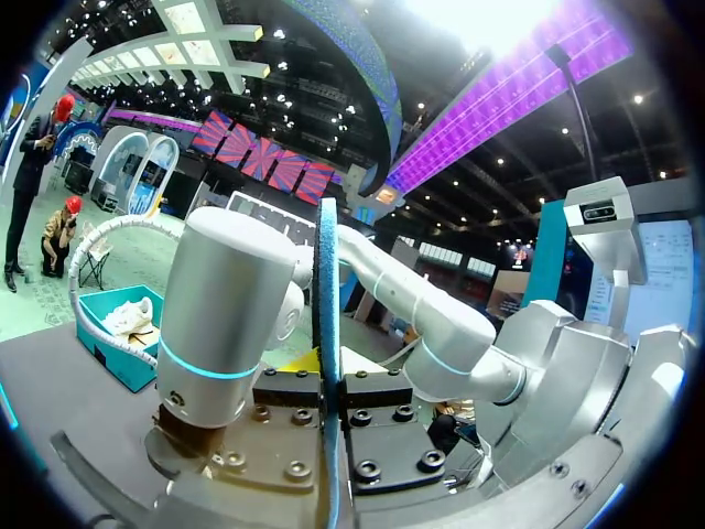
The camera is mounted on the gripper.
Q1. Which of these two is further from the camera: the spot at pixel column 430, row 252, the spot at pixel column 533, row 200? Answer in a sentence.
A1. In terms of distance to the camera, between the spot at pixel column 430, row 252 and the spot at pixel column 533, row 200 the larger belongs to the spot at pixel column 430, row 252.

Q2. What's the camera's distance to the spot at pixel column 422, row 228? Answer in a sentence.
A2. Measured from the camera, the spot at pixel column 422, row 228 is 7.0 metres away.

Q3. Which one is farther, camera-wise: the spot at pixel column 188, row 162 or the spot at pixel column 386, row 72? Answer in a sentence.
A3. Between the spot at pixel column 188, row 162 and the spot at pixel column 386, row 72, the greater distance from the camera belongs to the spot at pixel column 188, row 162.

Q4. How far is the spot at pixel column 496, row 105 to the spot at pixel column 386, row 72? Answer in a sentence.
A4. Between the spot at pixel column 496, row 105 and the spot at pixel column 386, row 72, the distance is 2.0 metres.

